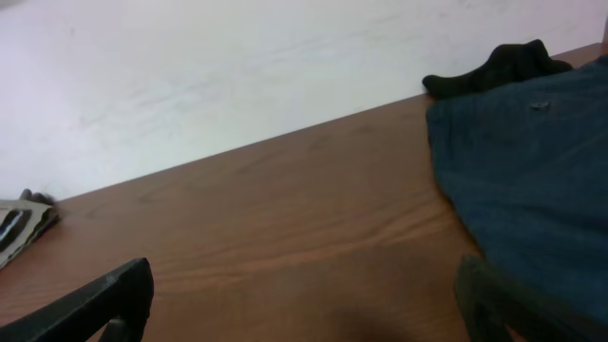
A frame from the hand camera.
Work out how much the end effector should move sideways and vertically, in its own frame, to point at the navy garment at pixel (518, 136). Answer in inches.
right 8.6 in; down 1.1 in
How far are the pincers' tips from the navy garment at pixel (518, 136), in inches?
12.5 in
